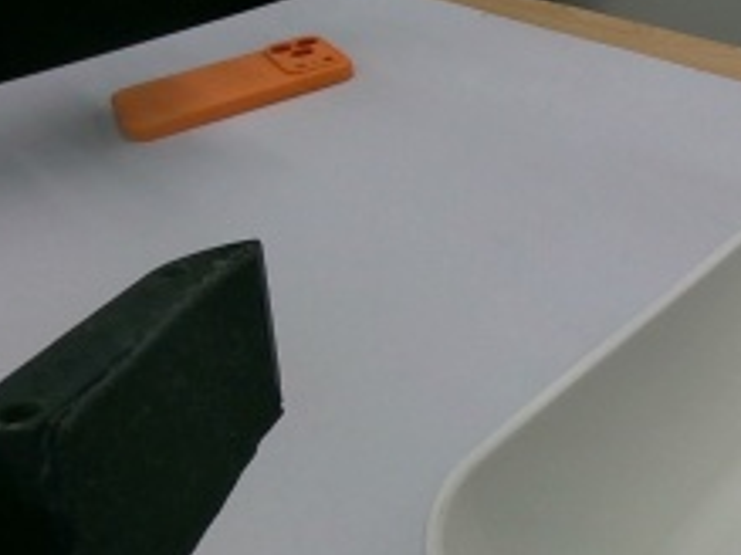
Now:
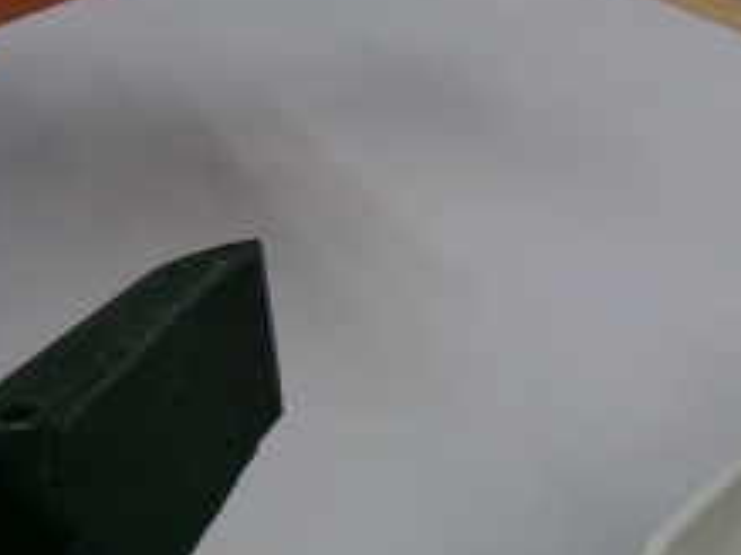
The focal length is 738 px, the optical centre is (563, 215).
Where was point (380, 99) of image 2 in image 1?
[293, 157]
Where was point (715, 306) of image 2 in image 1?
[612, 300]
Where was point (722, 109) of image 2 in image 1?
[619, 123]
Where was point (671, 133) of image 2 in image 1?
[571, 151]
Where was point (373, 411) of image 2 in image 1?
[285, 440]
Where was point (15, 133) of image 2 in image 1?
out of view
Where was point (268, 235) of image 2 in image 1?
hidden
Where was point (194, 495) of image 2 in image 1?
on the gripper
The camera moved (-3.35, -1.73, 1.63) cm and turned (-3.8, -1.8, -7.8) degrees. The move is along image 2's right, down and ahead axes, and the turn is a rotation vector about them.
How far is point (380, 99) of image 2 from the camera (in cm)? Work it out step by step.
In image 1: (293, 157)
Lens distortion: small
With the camera's turn undone = (293, 157) rotated by (3.8, 1.8, 7.8) degrees = (330, 74)
Shift in x = 330 - 380 = -50 px
Pixels from centre = 330 - 563 = -233 px
Depth = (focal length * move right - pixels from centre * move ahead) / shift = (738 * (-3.35) - (-233) * 1.63) / (-50) = (-2472.3 - (-379.79)) / (-50) = -2092.51 / (-50) = 41.9 cm
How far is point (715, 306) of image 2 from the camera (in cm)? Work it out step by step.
In image 1: (612, 300)
Lens distortion: small
With the camera's turn undone = (612, 300) rotated by (3.8, 1.8, 7.8) degrees = (626, 258)
Shift in x = 626 - 715 = -89 px
Pixels from centre = 626 - 563 = 63 px
Depth = (focal length * move right - pixels from centre * move ahead) / shift = (738 * (-3.35) - 63 * 1.63) / (-89) = (-2472.3 - 102.69) / (-89) = -2574.99 / (-89) = 28.9 cm
